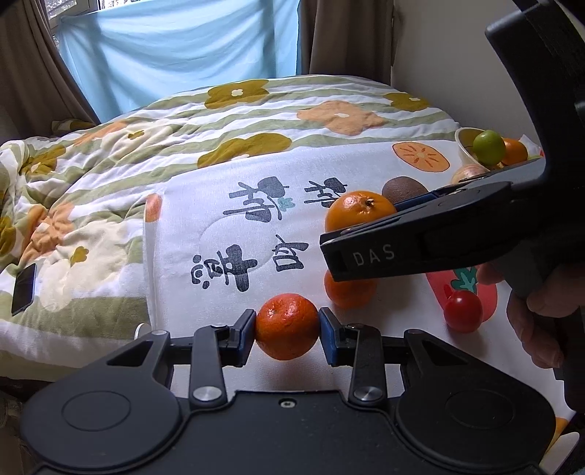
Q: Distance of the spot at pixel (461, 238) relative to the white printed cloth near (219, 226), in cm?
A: 20.7 centimeters
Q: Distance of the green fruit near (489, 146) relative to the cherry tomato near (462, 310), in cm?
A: 28.3 centimeters
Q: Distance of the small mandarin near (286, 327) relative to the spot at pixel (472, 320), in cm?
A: 13.6 centimeters
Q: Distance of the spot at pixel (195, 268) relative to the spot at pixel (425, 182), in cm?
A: 26.6 centimeters
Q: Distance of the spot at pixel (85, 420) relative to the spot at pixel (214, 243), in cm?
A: 19.6 centimeters
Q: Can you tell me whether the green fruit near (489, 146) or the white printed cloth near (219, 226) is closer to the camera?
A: the white printed cloth
